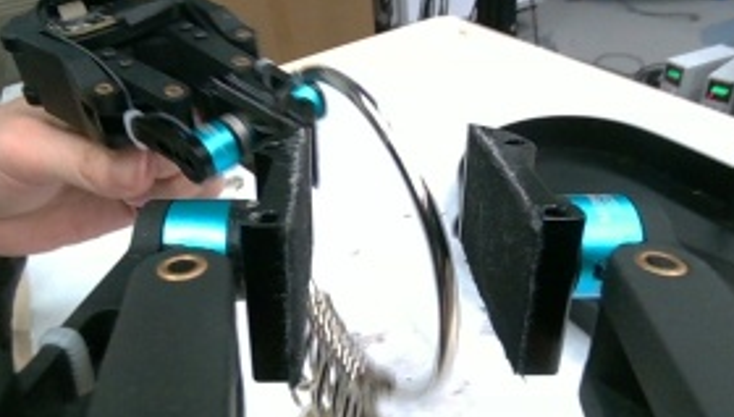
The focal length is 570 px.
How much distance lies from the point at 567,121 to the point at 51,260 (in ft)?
1.318

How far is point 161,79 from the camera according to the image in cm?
18.5

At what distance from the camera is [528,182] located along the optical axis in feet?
0.305

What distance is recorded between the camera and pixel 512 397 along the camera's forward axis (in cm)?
28.5

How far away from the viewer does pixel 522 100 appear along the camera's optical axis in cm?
54.2

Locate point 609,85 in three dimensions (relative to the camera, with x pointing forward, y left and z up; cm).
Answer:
(55.9, -23.4, 11.9)

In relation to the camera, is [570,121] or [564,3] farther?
[564,3]

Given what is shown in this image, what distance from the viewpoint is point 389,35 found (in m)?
0.735

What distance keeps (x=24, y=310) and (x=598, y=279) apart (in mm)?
392

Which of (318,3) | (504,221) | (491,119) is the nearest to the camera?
(504,221)

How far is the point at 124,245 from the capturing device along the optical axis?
0.418 metres

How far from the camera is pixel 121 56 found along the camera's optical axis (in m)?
0.194

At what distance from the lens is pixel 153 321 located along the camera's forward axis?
2.50 inches

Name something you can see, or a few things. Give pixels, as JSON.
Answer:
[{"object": "ring", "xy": [436, 250]}]

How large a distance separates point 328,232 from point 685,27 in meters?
2.274

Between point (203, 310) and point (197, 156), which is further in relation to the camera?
point (197, 156)

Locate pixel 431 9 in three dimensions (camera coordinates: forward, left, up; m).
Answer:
(1.338, -0.149, 0.467)
